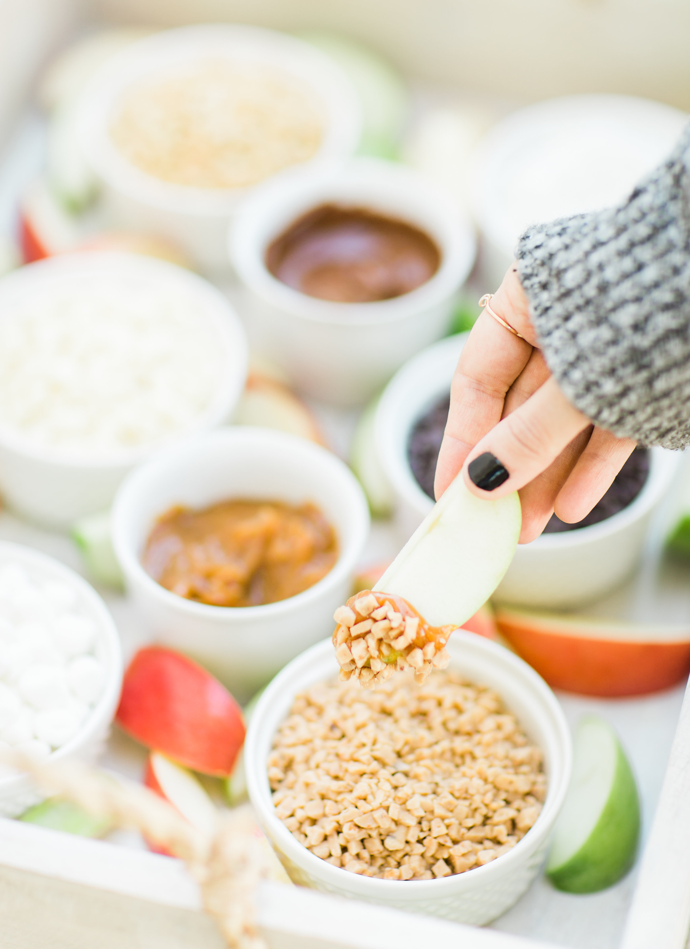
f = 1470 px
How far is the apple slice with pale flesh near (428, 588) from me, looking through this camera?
39.0 centimetres

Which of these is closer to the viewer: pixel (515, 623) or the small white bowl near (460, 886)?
the small white bowl near (460, 886)

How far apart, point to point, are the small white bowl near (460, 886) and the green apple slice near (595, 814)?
5.5 centimetres

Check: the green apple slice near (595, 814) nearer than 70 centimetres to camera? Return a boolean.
true

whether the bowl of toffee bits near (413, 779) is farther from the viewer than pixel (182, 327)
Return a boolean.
false

